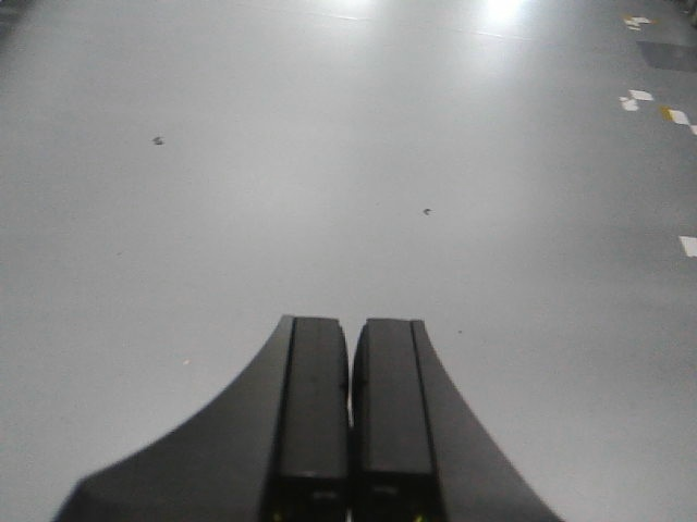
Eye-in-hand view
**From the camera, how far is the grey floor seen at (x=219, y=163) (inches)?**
57.2

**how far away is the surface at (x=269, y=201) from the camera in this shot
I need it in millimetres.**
1396

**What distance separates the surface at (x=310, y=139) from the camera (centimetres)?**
155.1

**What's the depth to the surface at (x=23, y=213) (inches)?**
51.2

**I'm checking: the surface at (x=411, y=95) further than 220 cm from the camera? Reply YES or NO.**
NO

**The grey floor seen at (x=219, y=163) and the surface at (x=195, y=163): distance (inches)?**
2.5

